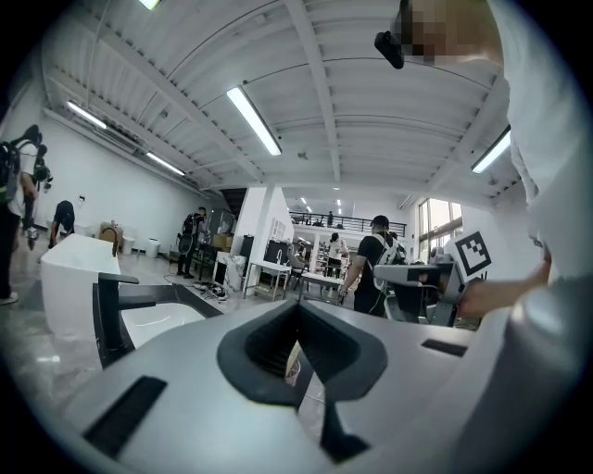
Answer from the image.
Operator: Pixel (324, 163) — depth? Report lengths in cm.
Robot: 260.3 centimetres.
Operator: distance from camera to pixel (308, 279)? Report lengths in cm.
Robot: Looks like 222.8 centimetres.
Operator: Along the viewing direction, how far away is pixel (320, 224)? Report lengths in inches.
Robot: Its depth is about 202.2 inches.
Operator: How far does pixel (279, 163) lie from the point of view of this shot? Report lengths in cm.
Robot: It's roughly 286.5 centimetres from the lens.
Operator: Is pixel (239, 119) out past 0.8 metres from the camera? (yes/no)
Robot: yes
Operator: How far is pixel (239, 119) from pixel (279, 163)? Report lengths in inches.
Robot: Roughly 49.4 inches in a straight line.
